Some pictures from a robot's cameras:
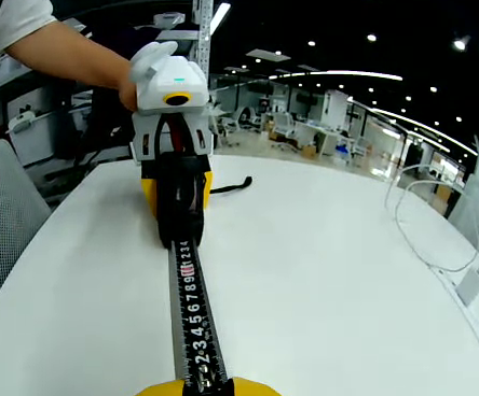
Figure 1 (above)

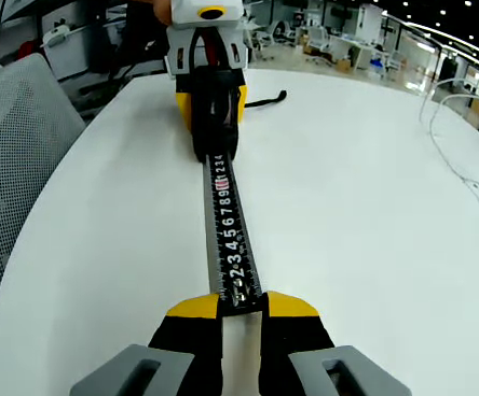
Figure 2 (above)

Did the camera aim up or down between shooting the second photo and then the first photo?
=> Up
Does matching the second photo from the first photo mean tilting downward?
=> Yes
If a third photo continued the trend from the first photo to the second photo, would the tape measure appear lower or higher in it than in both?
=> Higher
